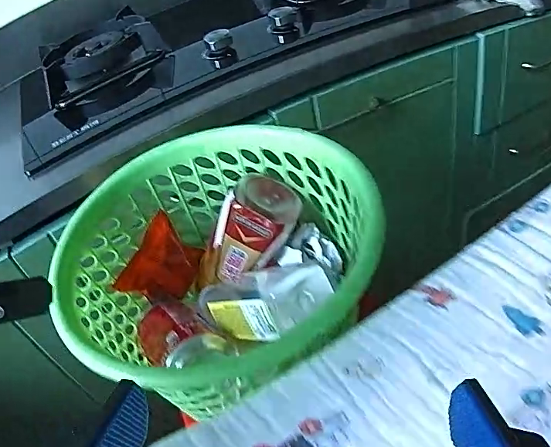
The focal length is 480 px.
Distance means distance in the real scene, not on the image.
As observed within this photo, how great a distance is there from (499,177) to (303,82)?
0.581m

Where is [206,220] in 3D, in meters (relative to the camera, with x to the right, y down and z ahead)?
(-0.073, -0.004, 0.505)

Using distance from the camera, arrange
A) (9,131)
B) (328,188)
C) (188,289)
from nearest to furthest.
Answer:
(328,188)
(188,289)
(9,131)

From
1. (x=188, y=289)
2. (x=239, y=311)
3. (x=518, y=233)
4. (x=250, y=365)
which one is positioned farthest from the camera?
(x=188, y=289)

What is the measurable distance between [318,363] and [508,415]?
0.117 m

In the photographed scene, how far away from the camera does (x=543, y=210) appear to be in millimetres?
323

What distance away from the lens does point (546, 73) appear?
823 millimetres

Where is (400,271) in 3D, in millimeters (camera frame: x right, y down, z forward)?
(264, 99, 978)

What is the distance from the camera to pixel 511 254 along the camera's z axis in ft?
0.988

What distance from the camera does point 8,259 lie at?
0.532 m

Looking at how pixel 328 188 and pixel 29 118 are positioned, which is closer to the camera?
pixel 328 188

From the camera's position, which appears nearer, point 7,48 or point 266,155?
point 266,155

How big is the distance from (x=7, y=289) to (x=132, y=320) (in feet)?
0.886

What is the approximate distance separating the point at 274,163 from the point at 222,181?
62 millimetres

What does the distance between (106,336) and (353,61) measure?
0.466 metres

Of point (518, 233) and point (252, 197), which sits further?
point (252, 197)

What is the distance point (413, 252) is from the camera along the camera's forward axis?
95.9 cm

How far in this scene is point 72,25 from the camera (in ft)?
2.819

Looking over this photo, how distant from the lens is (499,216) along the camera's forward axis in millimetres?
1055

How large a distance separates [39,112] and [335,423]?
664 millimetres

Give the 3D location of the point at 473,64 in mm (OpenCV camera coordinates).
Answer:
(327, -273, 720)

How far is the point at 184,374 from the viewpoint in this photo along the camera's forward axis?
10.55 inches

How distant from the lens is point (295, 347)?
27.2 centimetres
